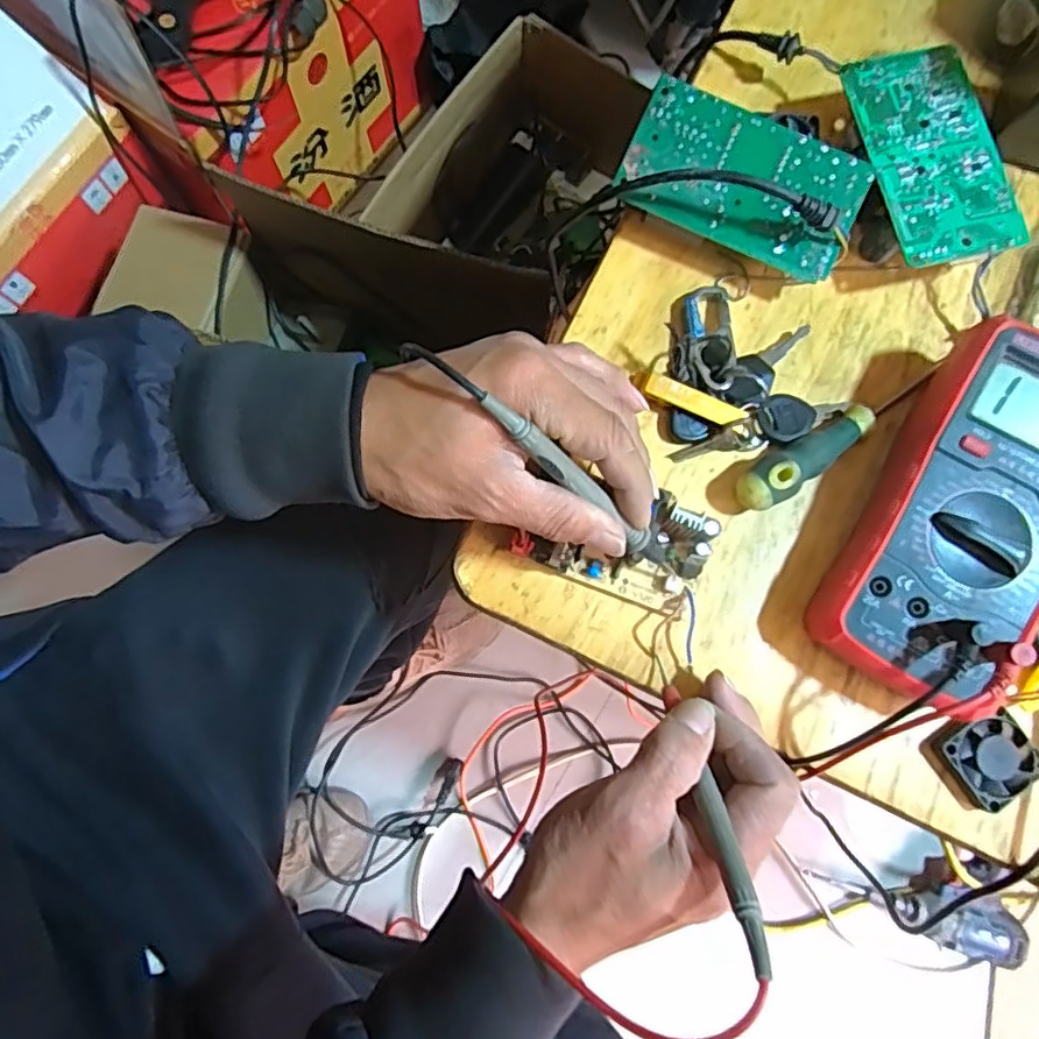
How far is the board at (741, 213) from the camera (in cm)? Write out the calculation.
Opposite edges: (633, 133), (849, 231)
Real span ≈ 13.0 cm
Apparent span = √((849 - 633)² + (231 - 133)²) = 237 px
Focal length ≈ 680 px
Distance from the camera = focal length × real span / apparent span = 680 × 13.0 / 237 = 37.3 cm
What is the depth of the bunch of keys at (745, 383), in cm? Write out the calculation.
Opposite edges: (664, 402), (846, 404)
Real span ≈ 9.7 cm
Apparent span = √((846 - 664)² + (404 - 402)²) = 182 px
Distance from the camera = focal length × real span / apparent span = 680 × 9.7 / 182 = 36.2 cm
